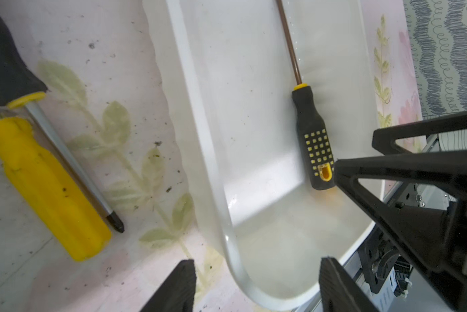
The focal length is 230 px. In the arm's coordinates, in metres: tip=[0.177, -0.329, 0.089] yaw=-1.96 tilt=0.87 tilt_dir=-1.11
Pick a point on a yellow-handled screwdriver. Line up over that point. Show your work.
Yellow-handled screwdriver: at (44, 189)
Spot straight below the gripper: (242, 263)
Offset right in the image: about -0.075 m
Offset up in the image: about 0.032 m
Image right, in the arm's axes = (cos(yaw), sin(yaw)) = (cos(-1.96), sin(-1.96)) = (-0.379, -0.925)
Image up, in the arm's axes = (-sin(yaw), cos(yaw)) = (0.925, -0.379)
Move = offset right * image right + offset up * image up = -0.075 * (-0.379, -0.925) + 0.032 * (0.925, -0.379) = (0.058, 0.057) m
Target = tip + move = (0.177, -0.329) + (0.058, 0.057) = (0.235, -0.272) m
Length of the move = sqrt(0.058^2 + 0.057^2) = 0.081 m
Already lined up (within 0.02 m)? 0.081 >= 0.02, so no
